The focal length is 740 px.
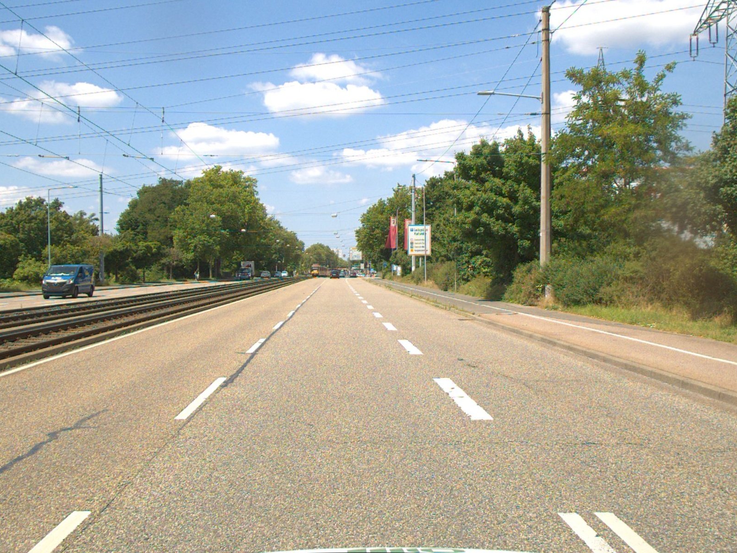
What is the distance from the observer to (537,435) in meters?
7.08

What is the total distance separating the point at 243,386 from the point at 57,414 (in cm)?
253

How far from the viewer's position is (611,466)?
233 inches

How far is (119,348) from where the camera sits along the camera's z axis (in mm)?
14425

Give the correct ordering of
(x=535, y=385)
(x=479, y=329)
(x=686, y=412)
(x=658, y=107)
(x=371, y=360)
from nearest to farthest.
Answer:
(x=686, y=412) → (x=535, y=385) → (x=371, y=360) → (x=479, y=329) → (x=658, y=107)

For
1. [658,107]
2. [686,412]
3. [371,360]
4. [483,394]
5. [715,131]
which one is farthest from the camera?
[658,107]

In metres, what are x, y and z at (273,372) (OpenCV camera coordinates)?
(-1.43, 1.38, 11.23)

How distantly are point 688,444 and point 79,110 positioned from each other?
2715 cm

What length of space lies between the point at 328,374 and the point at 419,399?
2409 mm

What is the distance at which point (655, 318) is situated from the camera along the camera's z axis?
19005 millimetres

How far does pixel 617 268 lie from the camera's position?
23.8 meters

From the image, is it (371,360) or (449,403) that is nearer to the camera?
(449,403)

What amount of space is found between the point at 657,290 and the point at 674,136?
646 cm

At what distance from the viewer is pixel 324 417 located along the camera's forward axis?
7.83 metres

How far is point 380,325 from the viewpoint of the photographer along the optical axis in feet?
68.7

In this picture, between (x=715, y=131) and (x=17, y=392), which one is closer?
(x=17, y=392)

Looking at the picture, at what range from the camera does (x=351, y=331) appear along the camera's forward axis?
1871 cm

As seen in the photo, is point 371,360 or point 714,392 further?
point 371,360

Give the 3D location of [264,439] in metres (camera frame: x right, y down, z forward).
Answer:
(-0.96, 1.43, 6.85)

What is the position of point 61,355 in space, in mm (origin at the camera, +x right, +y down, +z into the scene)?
(-5441, 1335, 13183)

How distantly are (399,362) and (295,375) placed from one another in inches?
84.5

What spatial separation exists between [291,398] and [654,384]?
16.8 feet

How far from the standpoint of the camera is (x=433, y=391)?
9551mm
